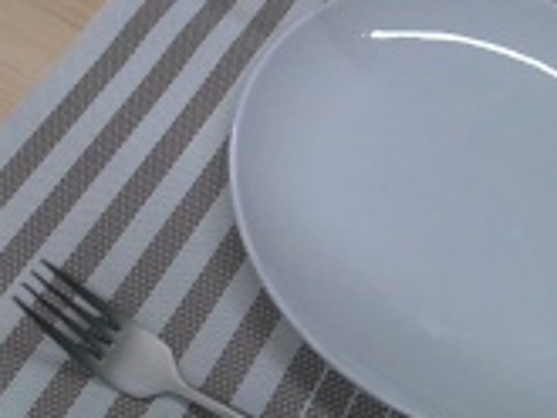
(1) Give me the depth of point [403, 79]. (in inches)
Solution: 13.0in
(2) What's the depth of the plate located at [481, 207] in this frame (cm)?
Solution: 31.2cm
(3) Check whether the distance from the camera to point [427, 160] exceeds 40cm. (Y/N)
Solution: N
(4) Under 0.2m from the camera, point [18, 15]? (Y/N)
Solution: N
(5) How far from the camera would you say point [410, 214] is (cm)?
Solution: 30.6cm
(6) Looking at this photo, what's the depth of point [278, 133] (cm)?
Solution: 30.1cm
